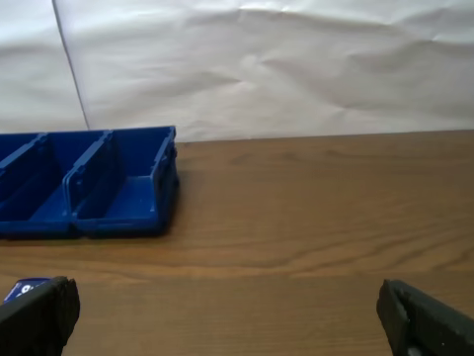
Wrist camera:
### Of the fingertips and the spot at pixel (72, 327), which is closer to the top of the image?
the fingertips

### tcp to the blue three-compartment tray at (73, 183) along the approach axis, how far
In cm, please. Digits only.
23.2

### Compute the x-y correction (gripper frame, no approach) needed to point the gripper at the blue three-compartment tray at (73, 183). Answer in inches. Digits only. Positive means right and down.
-6.9, 3.7

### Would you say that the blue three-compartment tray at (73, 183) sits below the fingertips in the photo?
no

